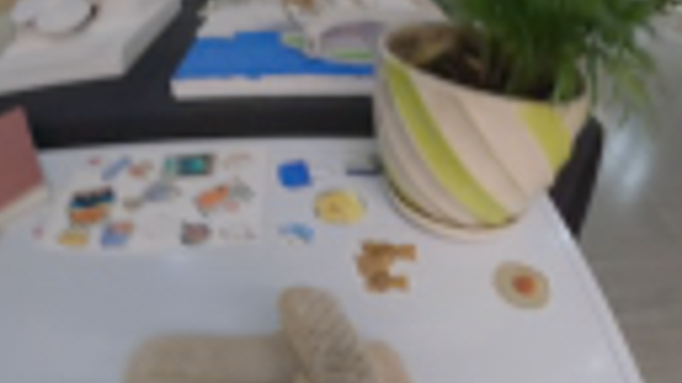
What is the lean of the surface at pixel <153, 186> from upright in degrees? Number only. 88
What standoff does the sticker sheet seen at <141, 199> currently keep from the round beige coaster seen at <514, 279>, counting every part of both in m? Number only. 0.20
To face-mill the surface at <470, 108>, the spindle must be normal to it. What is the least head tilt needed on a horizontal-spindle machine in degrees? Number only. 3
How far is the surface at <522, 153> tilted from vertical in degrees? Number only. 6
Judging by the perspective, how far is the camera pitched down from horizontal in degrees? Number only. 37
